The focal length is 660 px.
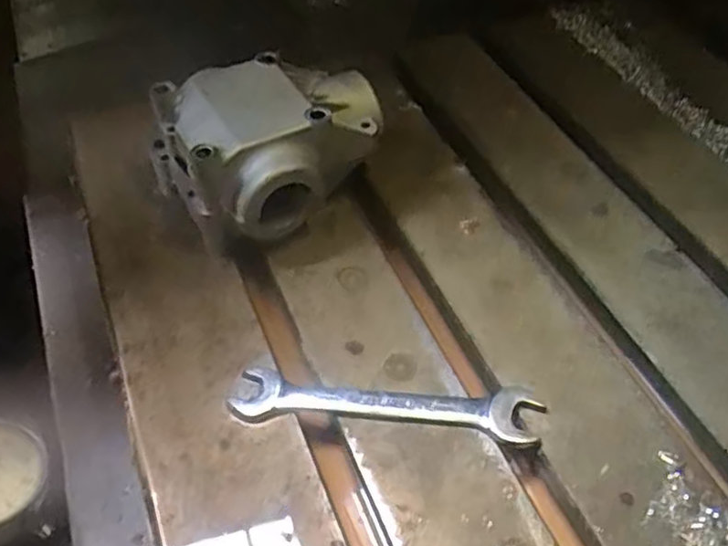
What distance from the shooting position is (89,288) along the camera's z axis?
56.4 centimetres

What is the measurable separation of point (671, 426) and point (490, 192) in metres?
0.227

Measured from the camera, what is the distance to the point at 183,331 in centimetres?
43.1

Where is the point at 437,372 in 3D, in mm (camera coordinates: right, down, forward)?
(46, 62, 407)

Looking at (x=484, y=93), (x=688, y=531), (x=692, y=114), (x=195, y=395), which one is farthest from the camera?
(x=484, y=93)

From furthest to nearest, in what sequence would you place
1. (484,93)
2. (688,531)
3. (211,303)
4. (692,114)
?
1. (484,93)
2. (692,114)
3. (211,303)
4. (688,531)

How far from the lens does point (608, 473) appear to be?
1.185ft

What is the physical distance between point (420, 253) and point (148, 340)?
0.637ft

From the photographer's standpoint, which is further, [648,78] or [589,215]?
[648,78]

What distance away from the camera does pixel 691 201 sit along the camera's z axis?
0.513 m

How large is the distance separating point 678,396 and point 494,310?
0.400 ft

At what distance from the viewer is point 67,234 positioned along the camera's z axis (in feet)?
1.995

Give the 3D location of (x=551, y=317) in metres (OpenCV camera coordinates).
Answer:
(0.121, 0.029, 0.426)

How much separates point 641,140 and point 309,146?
0.999 ft

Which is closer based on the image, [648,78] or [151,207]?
[151,207]

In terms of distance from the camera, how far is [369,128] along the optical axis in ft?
1.578

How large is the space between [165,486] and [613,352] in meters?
0.279

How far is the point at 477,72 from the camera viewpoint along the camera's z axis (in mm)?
652

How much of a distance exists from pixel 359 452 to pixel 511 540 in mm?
93

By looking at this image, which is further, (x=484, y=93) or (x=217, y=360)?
(x=484, y=93)

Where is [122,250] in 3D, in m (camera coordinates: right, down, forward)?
(-0.172, -0.016, 0.477)

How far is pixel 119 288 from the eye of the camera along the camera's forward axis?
18.07 inches

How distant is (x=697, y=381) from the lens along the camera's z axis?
40.0 cm
